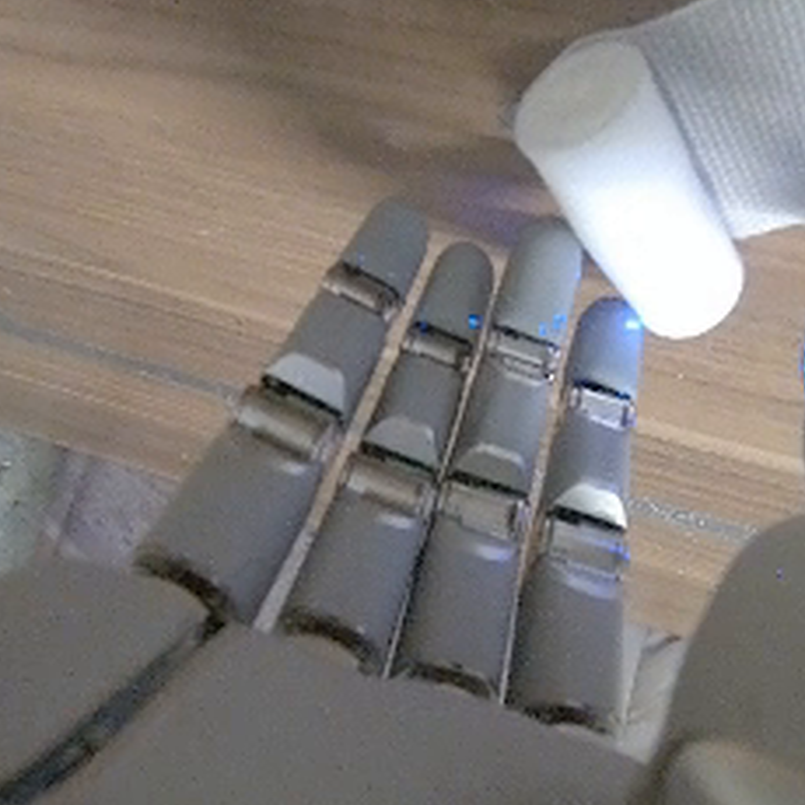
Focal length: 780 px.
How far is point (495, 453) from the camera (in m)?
0.124
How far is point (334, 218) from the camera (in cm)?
20.7
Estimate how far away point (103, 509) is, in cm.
63.2
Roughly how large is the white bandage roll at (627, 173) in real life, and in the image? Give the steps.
Real size: about 5.5 cm
Endpoints: (556, 63), (720, 316)
Size in pixels = sqrt((720 - 556)^2 + (316 - 63)^2) = 302 px
